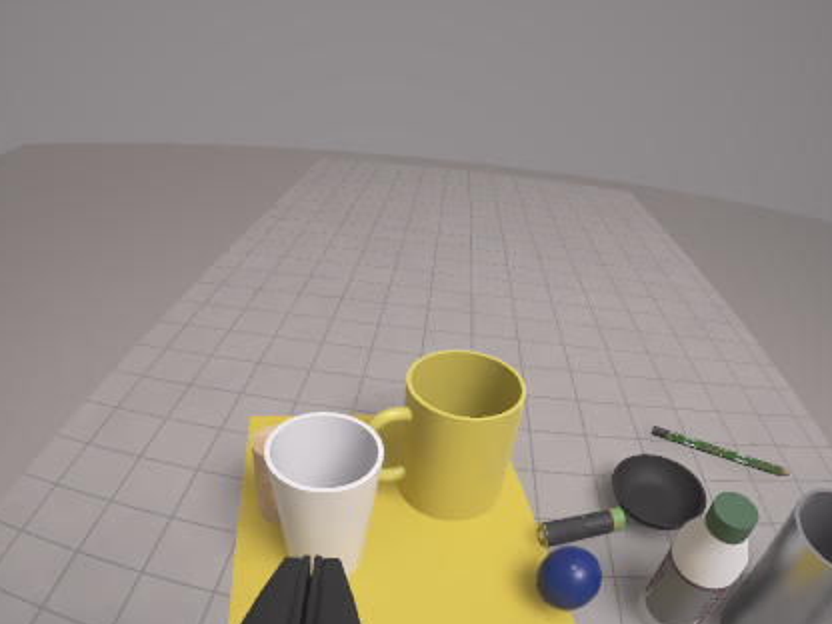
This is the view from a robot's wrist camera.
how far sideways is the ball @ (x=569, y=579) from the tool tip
right 5.2in

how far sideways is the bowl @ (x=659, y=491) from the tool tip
right 9.8in

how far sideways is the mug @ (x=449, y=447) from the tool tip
right 2.6in

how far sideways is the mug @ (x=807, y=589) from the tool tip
right 10.0in

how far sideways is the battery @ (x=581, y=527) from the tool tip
right 6.4in

